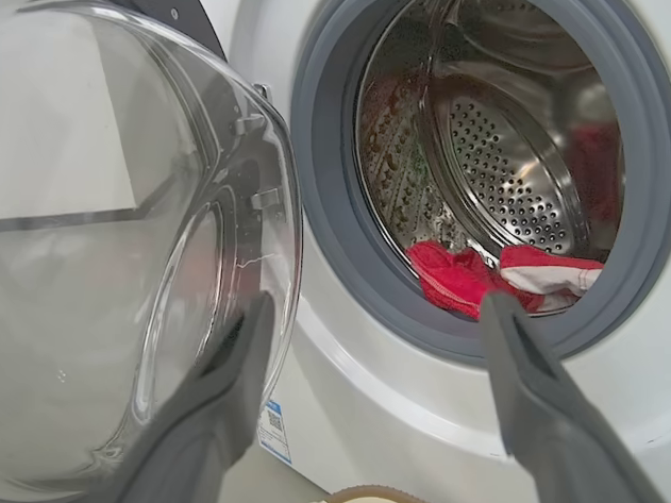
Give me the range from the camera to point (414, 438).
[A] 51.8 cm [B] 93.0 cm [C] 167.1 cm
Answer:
[A] 51.8 cm
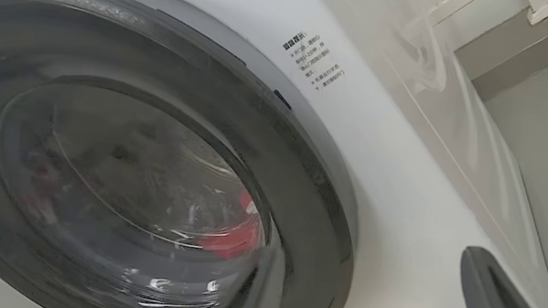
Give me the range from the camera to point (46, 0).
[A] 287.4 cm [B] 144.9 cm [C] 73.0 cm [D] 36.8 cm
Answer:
[D] 36.8 cm
